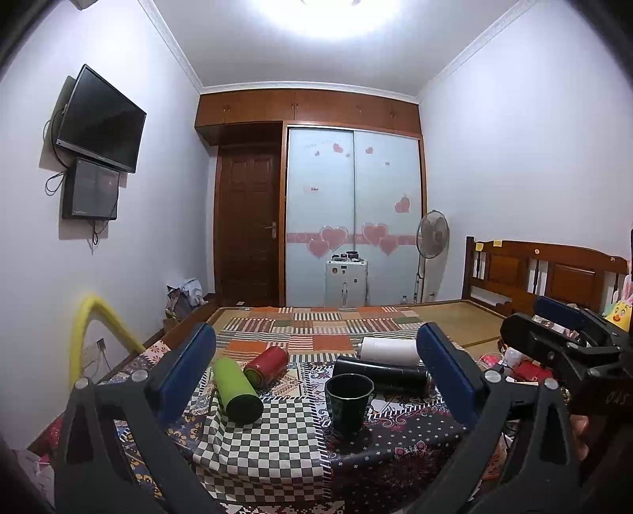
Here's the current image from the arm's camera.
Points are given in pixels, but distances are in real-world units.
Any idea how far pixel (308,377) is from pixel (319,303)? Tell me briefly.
About 1.96 metres.
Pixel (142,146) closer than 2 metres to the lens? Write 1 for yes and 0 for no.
1
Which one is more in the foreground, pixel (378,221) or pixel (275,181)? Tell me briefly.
Pixel (378,221).
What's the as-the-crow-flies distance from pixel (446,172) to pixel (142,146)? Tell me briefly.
Around 2.59 metres, point to point.
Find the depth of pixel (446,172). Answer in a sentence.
Pixel (446,172) sits about 2.01 metres away.
